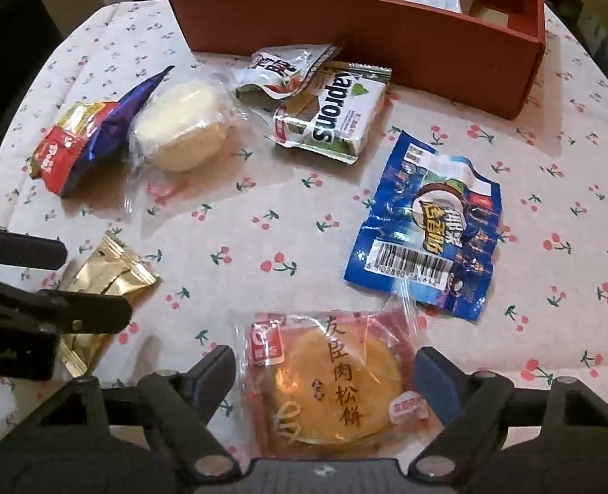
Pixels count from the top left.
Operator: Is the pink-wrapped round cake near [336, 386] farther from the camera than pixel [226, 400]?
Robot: No.
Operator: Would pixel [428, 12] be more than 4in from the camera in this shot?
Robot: Yes.
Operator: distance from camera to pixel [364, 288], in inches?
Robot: 7.2in.
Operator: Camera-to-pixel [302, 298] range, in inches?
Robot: 7.3in.
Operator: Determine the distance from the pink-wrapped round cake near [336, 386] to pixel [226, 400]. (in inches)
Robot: 2.8in.
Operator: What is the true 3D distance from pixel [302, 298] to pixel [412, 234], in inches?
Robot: 2.4in.
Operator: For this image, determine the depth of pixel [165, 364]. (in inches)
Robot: 7.0in.
